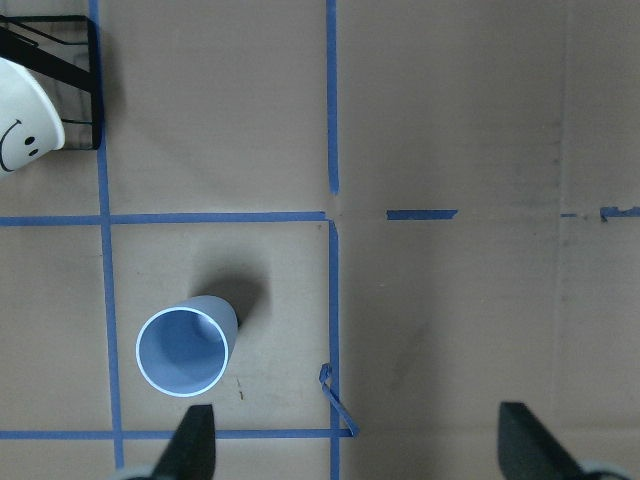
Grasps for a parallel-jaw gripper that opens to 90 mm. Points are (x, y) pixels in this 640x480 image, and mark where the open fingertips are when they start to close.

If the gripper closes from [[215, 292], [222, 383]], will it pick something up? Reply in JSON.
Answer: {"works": true}

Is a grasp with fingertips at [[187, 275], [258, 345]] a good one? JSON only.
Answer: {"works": false, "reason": "slips"}

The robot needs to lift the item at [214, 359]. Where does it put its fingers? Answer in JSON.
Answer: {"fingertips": [[154, 308], [229, 374]]}

